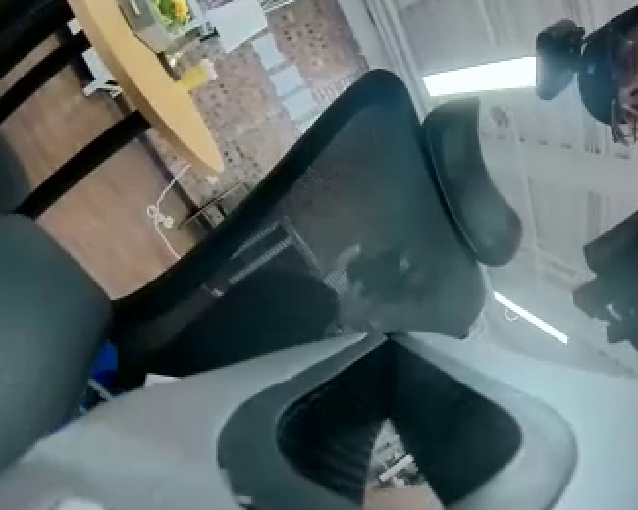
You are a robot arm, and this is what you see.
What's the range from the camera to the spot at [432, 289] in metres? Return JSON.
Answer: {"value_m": 0.5}
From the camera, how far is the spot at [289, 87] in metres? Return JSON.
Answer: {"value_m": 2.3}
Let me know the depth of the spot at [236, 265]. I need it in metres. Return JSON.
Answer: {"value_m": 0.3}
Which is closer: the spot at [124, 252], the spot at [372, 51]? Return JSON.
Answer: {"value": "spot at [124, 252]"}
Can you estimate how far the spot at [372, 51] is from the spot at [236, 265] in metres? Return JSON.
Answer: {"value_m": 2.8}
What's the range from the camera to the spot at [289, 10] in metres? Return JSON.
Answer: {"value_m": 2.0}
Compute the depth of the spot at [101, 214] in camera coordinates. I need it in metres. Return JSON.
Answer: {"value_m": 1.2}
